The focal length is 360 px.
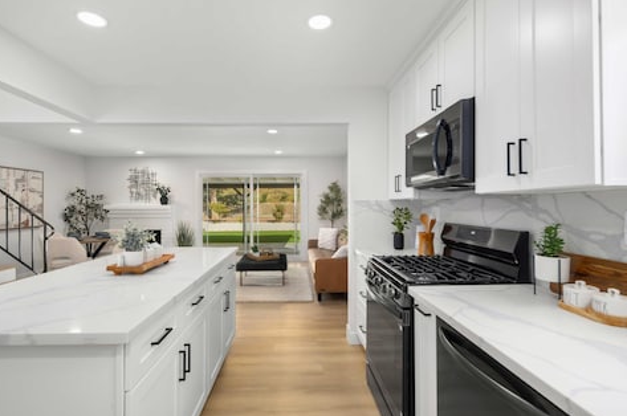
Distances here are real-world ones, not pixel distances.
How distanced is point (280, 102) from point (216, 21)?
1206mm

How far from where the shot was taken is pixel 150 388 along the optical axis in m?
1.31

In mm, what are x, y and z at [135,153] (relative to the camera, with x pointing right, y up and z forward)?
(-3601, 1096, 7317)

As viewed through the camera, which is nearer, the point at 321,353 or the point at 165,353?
the point at 165,353

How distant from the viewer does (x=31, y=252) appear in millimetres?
6141

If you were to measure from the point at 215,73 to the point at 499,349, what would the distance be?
9.27 feet

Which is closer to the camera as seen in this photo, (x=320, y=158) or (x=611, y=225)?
(x=611, y=225)

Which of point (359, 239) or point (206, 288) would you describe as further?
point (359, 239)

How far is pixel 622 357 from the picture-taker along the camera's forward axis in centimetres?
94

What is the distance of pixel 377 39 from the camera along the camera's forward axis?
8.05 feet

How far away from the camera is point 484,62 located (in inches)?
66.6

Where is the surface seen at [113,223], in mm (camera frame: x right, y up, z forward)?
(-4315, -344, 7700)

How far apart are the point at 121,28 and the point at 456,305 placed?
97.1 inches

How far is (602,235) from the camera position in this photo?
1416mm

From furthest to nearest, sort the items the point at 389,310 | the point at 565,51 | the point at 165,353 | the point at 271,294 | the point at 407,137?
the point at 271,294, the point at 407,137, the point at 389,310, the point at 165,353, the point at 565,51

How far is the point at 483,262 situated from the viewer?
2.13m

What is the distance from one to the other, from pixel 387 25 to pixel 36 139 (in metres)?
6.23

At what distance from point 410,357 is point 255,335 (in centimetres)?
217

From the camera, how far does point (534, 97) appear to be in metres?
1.34

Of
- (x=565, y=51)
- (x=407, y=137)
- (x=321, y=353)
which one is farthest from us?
(x=321, y=353)

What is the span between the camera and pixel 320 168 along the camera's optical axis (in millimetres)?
7984

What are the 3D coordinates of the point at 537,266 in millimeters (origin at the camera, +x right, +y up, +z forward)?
(932, -249, 1504)

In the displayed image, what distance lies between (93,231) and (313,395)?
711 cm
